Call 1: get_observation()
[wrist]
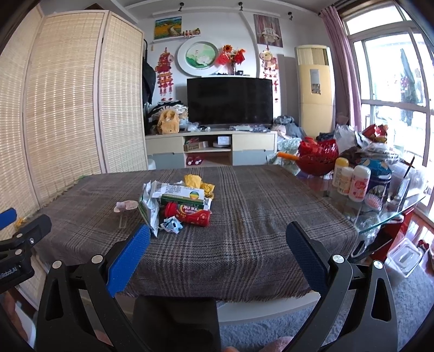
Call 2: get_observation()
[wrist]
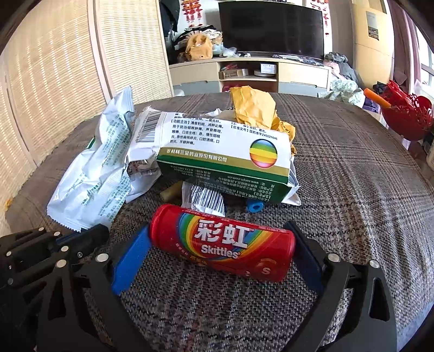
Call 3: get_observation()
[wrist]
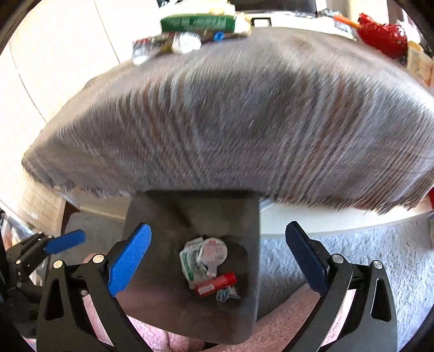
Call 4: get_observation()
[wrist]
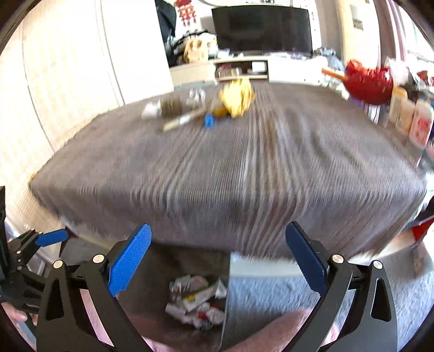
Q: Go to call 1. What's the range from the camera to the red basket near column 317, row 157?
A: about 53.5 cm
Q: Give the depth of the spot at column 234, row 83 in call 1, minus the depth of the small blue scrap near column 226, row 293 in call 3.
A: 166.4 cm
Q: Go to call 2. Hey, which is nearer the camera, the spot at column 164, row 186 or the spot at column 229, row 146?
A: the spot at column 229, row 146
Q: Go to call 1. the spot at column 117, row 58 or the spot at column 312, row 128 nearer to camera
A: the spot at column 117, row 58
